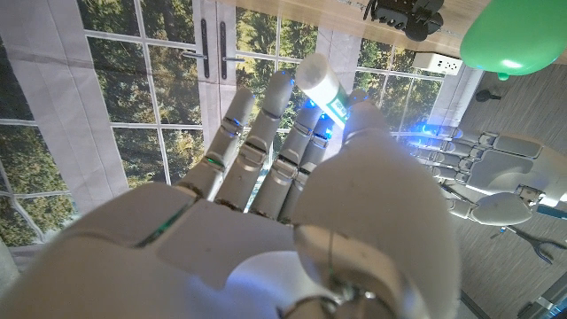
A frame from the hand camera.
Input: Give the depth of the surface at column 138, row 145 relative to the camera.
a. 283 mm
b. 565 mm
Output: b
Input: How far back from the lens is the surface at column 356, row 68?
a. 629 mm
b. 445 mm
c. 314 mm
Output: a
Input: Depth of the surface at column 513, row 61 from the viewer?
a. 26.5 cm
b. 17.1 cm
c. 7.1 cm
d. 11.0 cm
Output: b
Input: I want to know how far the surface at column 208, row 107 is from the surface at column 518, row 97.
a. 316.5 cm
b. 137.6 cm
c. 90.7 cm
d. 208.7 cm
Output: d
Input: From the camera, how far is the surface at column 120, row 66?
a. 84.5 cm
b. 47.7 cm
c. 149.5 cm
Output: b
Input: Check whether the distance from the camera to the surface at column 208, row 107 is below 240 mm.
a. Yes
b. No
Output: b
